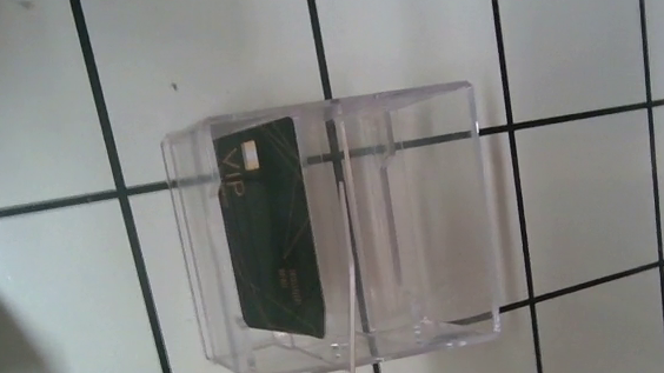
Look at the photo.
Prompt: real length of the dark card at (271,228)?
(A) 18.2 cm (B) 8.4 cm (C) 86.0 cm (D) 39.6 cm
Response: (B)

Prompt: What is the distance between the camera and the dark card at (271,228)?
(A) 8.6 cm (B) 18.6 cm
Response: (B)

